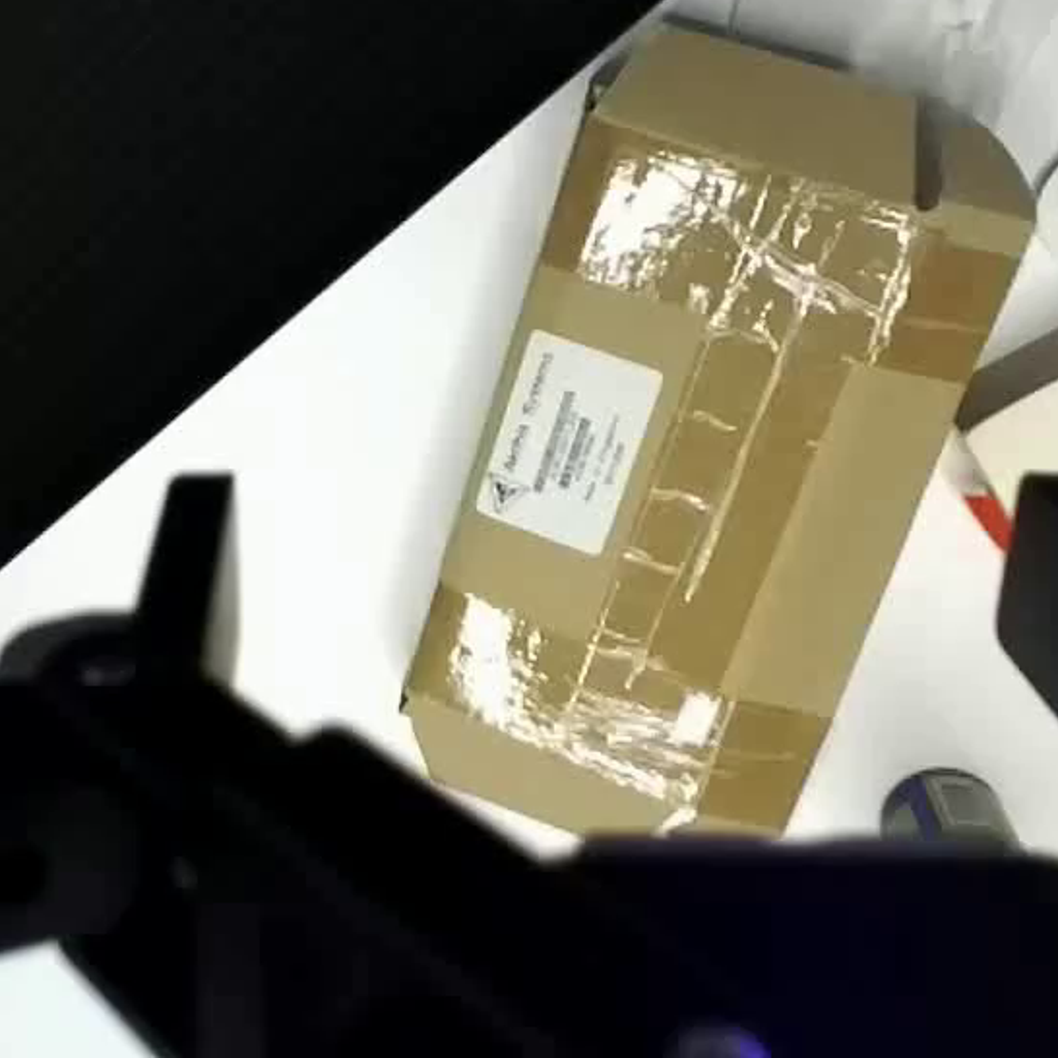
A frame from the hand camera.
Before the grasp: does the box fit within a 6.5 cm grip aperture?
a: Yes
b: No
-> b
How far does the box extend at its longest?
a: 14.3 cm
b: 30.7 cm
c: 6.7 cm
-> b
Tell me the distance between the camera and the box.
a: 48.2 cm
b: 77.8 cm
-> a
